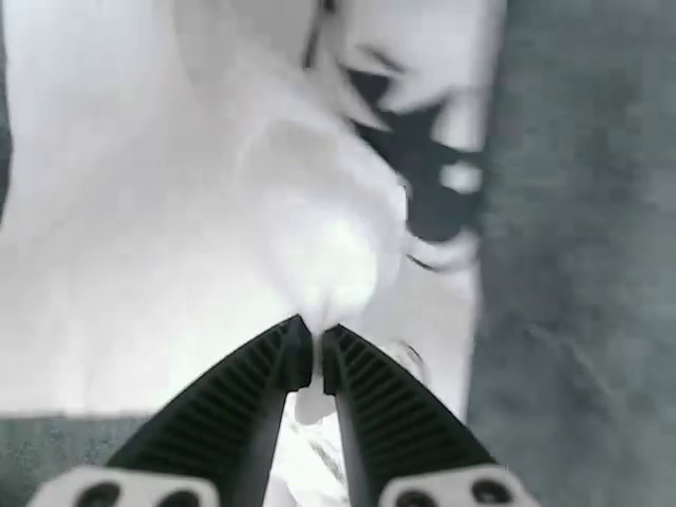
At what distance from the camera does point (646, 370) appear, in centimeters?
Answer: Depth: 18.9 cm.
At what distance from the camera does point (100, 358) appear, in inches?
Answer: About 6.6 in.
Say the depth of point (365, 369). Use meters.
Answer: 0.111 m.
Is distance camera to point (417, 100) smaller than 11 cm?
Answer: no
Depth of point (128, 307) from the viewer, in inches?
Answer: It's roughly 6.3 in from the lens.
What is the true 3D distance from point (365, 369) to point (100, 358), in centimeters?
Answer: Roughly 10.8 cm.
